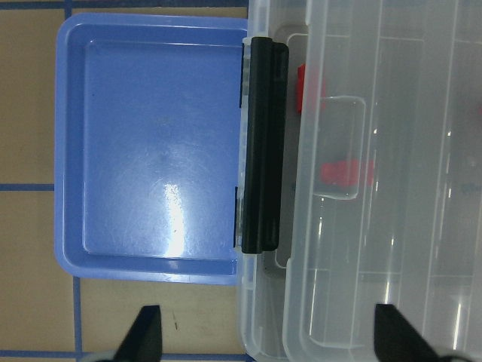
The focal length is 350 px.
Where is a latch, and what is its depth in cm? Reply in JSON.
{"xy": [262, 143], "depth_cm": 28.9}
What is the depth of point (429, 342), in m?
0.47
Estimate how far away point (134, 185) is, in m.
0.47
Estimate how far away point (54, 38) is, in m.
0.46
